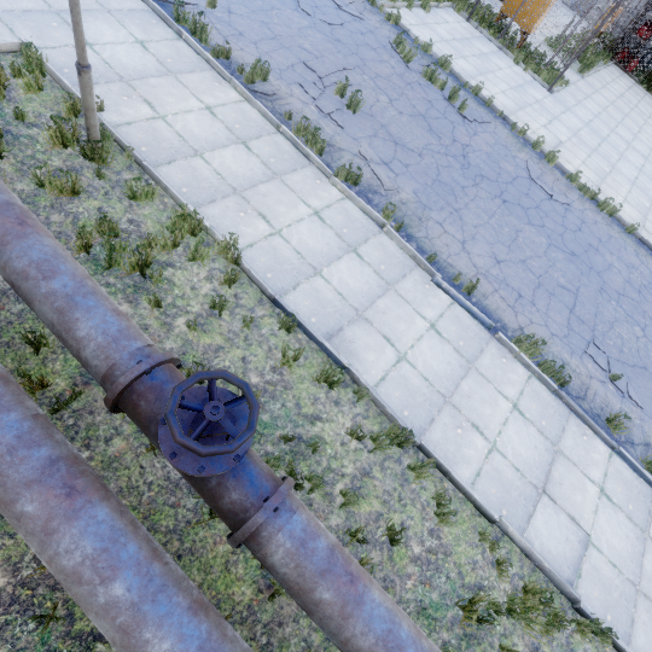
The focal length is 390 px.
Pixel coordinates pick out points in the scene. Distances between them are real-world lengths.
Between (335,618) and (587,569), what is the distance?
4.66 m

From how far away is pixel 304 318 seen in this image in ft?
19.6

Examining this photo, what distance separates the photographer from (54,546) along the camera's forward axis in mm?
2673

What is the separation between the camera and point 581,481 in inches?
245

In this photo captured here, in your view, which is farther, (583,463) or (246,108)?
(246,108)

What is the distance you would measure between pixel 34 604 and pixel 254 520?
7.04 feet

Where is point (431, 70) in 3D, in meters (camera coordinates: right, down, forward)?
(3.32, -7.93, 12.26)

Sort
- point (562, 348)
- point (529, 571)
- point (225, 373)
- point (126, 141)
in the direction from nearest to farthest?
point (225, 373) → point (529, 571) → point (126, 141) → point (562, 348)

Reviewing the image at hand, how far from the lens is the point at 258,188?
711 centimetres

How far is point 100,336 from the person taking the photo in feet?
11.4

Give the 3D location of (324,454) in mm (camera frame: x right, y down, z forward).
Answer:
(-14, 1677, 4950)

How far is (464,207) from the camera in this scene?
30.8 ft

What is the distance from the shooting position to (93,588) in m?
2.62

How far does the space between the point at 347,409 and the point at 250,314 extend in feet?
6.42

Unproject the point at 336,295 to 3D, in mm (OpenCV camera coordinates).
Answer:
(184, -497, 6447)

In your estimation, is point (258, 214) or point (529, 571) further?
point (258, 214)

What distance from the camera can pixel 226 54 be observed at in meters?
8.78

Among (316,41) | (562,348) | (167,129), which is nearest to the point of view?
(167,129)

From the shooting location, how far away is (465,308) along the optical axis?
7346mm

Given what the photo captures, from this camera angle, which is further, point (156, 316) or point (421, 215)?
point (421, 215)

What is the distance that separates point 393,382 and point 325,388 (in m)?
1.15

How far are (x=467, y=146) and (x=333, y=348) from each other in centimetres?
864

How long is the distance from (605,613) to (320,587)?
194 inches
